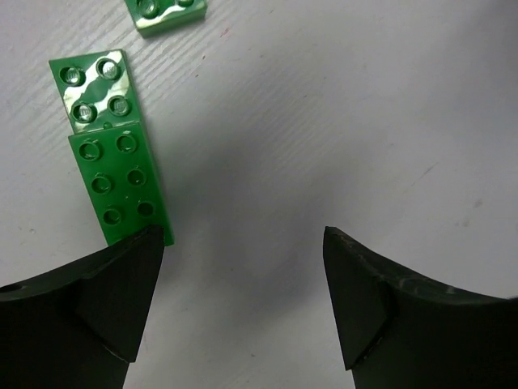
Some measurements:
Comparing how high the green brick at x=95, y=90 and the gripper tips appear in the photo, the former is higher.
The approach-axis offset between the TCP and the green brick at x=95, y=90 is 2 inches.
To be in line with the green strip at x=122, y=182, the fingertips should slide 2 inches to the left.
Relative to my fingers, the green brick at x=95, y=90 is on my left.
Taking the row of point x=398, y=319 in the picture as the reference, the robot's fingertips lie above it.
